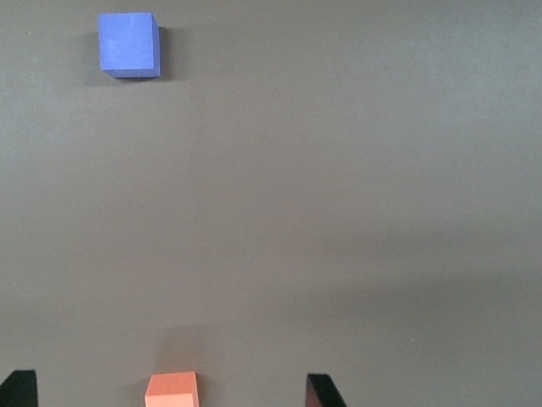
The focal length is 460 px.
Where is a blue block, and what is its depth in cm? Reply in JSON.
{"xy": [129, 38], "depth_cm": 50.4}
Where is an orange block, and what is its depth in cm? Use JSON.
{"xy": [172, 406], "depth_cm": 57.3}
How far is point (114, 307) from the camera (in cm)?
61.4
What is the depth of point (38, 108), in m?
0.576
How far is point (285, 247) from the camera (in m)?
0.596
